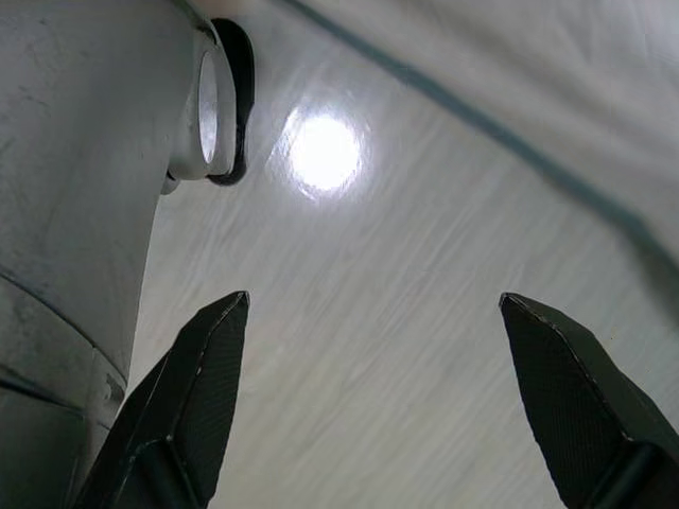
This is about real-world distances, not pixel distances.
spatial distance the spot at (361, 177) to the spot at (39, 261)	50.6 centimeters
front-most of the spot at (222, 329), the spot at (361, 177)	the spot at (222, 329)
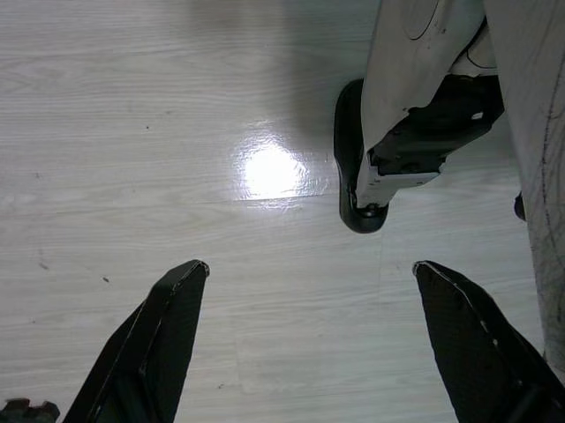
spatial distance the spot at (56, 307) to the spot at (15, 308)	5.9 centimeters
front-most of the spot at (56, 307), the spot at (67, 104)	the spot at (67, 104)
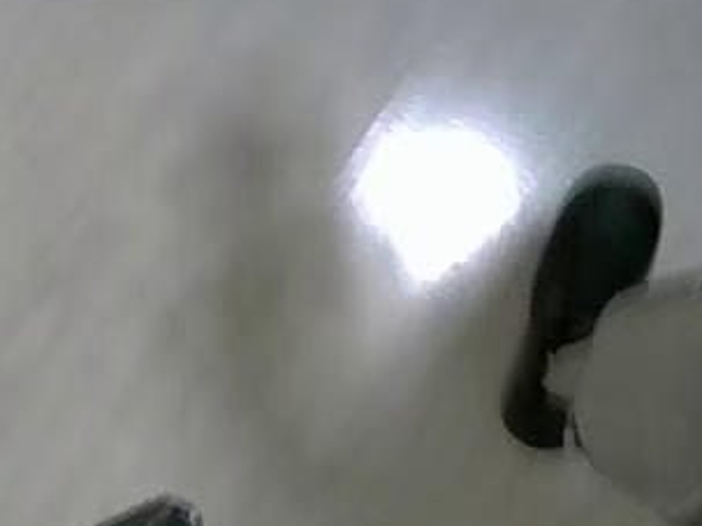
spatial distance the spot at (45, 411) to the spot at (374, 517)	21.8 centimeters
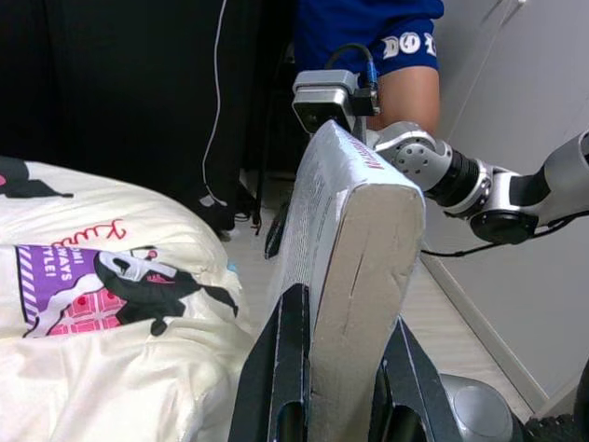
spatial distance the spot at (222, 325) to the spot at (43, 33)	84.5 centimeters
